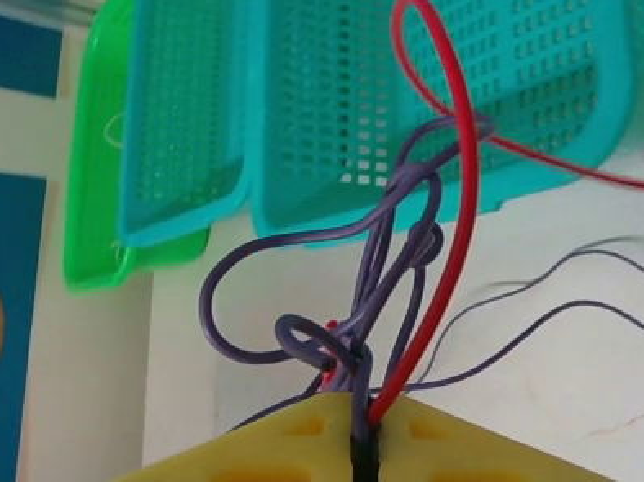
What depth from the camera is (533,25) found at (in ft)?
1.198

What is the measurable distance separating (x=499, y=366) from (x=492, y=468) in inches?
12.36

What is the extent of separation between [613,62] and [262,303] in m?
0.440

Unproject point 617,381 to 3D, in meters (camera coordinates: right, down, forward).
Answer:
(0.143, 0.068, 0.308)

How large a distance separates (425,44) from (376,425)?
0.397 meters

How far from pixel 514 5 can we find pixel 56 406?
710 millimetres

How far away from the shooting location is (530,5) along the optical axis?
36.4cm

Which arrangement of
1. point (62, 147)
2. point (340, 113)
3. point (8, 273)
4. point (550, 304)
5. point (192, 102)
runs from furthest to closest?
point (62, 147) → point (8, 273) → point (192, 102) → point (340, 113) → point (550, 304)

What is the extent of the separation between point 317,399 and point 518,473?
28mm

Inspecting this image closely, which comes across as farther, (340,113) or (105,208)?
(105,208)

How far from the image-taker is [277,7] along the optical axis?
43.2 centimetres

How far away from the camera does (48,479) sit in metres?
0.803

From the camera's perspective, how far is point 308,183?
1.382 ft

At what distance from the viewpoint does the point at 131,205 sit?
0.627m

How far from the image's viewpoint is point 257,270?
0.616 meters

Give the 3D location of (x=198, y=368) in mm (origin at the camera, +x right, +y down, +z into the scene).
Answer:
(-131, 135, 705)

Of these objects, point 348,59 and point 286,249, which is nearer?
point 348,59

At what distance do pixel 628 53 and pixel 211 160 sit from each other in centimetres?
51.0

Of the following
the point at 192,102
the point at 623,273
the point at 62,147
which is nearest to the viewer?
the point at 623,273

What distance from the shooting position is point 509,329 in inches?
14.40

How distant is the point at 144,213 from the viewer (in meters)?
0.630

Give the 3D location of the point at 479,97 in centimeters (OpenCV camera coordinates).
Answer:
(9.9, -9.0, 39.3)

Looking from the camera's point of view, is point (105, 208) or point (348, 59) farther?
point (105, 208)
